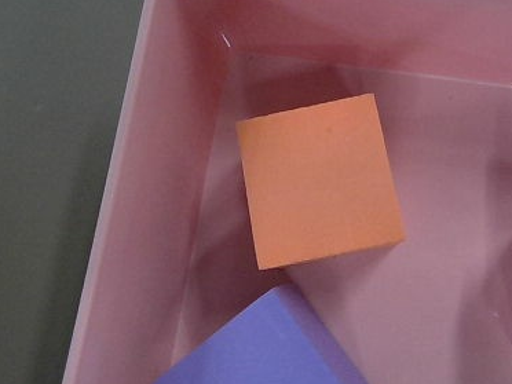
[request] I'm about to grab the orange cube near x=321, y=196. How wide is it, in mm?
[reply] 60
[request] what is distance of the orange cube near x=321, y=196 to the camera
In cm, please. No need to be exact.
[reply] 27
